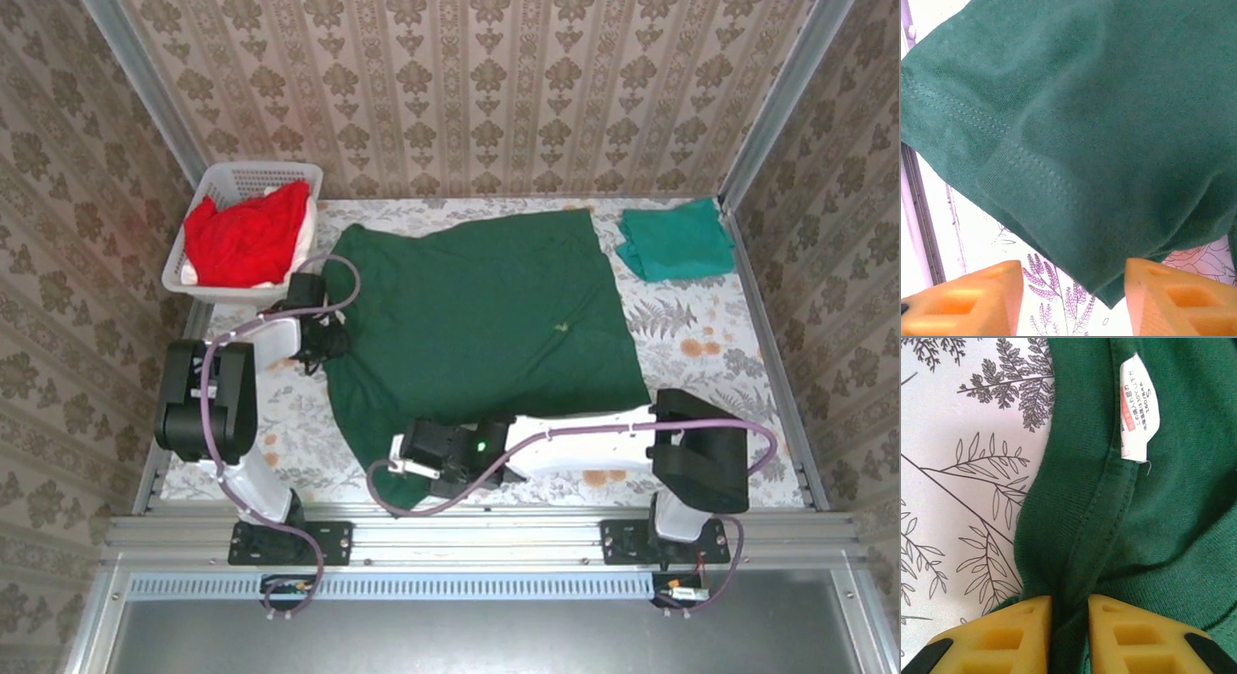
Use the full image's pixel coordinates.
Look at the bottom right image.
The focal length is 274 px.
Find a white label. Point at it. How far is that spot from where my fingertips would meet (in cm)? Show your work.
Where the fingertips would meet: pixel (1068, 606), depth ≈ 9.4 cm
White label: pixel (1137, 408), depth ≈ 8.5 cm
Forward = object depth - fingertip depth = 8.5 - 9.4 = -0.9 cm
Right of the fingertips ≈ 2.1 cm
Down from the fingertips ≈ -6.5 cm
Straight-line distance = √(forward² + right² + down²) = √((-0.9)² + 2.1² + (-6.5)²) = 6.9 cm
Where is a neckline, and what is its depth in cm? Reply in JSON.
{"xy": [1078, 548], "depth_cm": 8.6}
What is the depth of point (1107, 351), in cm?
8.7
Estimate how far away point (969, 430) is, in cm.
8.7
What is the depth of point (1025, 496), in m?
0.091
